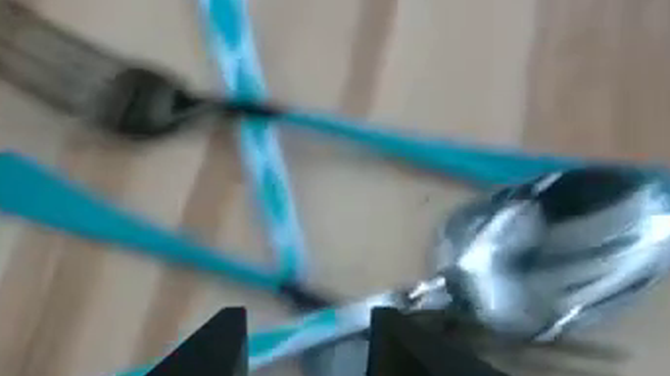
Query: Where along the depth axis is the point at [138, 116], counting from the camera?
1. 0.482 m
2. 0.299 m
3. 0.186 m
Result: 3. 0.186 m
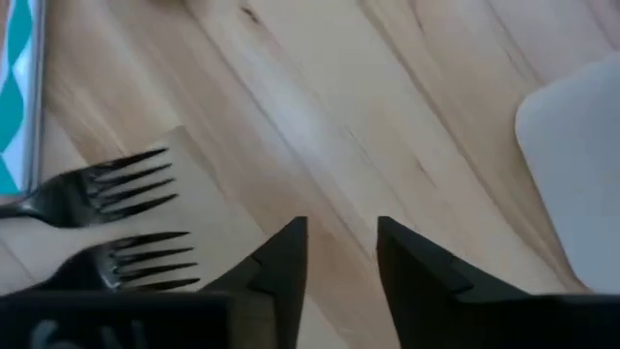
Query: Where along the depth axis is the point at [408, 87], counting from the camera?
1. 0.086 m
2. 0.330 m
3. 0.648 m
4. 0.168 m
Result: 4. 0.168 m
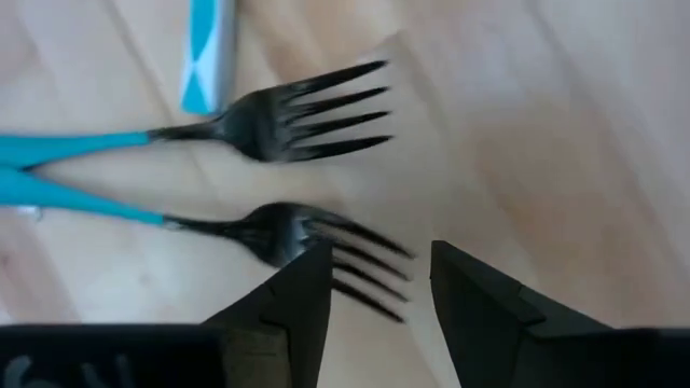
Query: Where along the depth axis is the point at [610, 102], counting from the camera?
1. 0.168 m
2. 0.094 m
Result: 2. 0.094 m
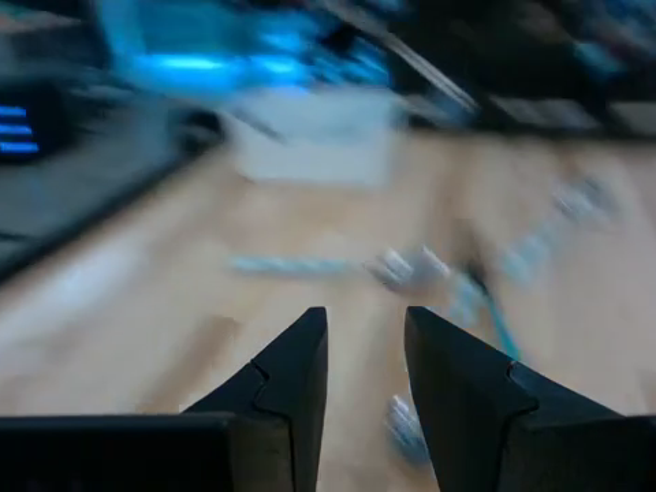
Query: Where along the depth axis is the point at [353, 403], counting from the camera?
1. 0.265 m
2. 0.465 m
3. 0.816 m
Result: 1. 0.265 m
